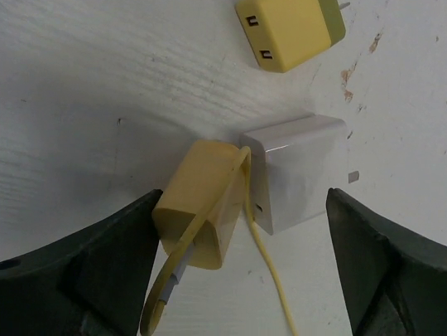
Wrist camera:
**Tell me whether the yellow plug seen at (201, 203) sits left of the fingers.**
yes

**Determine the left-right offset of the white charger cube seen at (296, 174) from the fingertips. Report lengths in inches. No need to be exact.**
1 in to the right

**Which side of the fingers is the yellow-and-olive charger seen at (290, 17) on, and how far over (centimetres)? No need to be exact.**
2 cm to the right

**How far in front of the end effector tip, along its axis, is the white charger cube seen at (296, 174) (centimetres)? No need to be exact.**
2 cm

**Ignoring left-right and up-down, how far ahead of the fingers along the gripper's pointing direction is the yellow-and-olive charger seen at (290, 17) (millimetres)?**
66 mm

